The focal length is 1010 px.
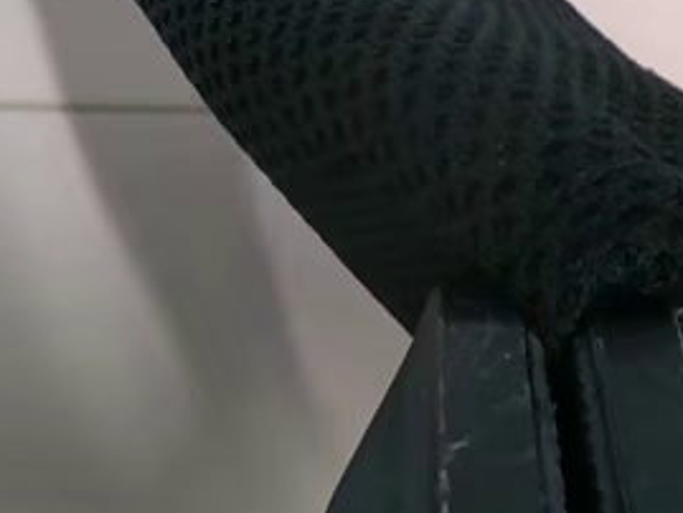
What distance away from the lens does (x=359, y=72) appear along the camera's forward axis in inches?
4.57

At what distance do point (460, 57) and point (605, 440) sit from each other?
5.8cm

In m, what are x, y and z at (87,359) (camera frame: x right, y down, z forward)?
(-0.042, 0.017, 0.174)

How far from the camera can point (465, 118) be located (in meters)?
0.099

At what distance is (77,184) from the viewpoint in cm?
19.6

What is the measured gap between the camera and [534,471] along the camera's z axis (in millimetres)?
63

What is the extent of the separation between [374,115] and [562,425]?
0.049 meters

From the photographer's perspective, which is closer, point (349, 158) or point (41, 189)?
point (349, 158)

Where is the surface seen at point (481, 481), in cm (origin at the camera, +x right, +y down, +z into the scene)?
(0.9, 1.4, 6.3)

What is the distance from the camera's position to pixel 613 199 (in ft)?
0.268

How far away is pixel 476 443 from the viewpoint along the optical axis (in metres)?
0.065

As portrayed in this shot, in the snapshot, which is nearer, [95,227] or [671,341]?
[671,341]

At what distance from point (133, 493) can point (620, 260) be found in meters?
0.109

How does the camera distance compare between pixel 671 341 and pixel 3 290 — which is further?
pixel 3 290

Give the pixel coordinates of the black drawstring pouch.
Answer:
[458,79]

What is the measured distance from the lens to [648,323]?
7.3cm

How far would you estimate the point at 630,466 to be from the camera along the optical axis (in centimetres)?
6.3
